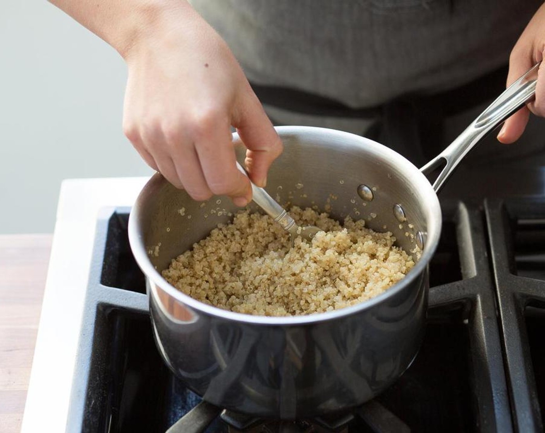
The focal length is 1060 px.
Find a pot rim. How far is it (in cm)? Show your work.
Pixel: (313, 317)
Opposite edges: (143, 271), (439, 210)
Apparent size = sqrt((439 - 143)**2 + (271 - 210)**2) = 302 px
Actual size ~ 18.6 cm
Distance = focal length * actual size / apparent size = 1060 * 18.6 / 302 = 65.3 cm
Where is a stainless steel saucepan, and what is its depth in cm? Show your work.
Pixel: (312, 340)
Opposite edges: (177, 375), (534, 85)
Apparent size = sqrt((534 - 177)**2 + (375 - 85)**2) = 460 px
Actual size ~ 29.0 cm
Distance = focal length * actual size / apparent size = 1060 * 29.0 / 460 = 66.8 cm
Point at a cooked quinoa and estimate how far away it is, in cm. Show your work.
Pixel: (284, 270)
Opposite edges: (162, 274), (413, 261)
Apparent size = sqrt((413 - 162)**2 + (274 - 261)**2) = 251 px
Actual size ~ 17.7 cm
Distance = focal length * actual size / apparent size = 1060 * 17.7 / 251 = 74.7 cm
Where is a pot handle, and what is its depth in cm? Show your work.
Pixel: (483, 126)
Opposite edges: (432, 184), (540, 63)
Apparent size = sqrt((540 - 432)**2 + (184 - 63)**2) = 162 px
Actual size ~ 11.3 cm
Distance = focal length * actual size / apparent size = 1060 * 11.3 / 162 = 73.9 cm
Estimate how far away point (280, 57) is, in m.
0.89
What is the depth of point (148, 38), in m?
0.67
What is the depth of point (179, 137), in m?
0.64
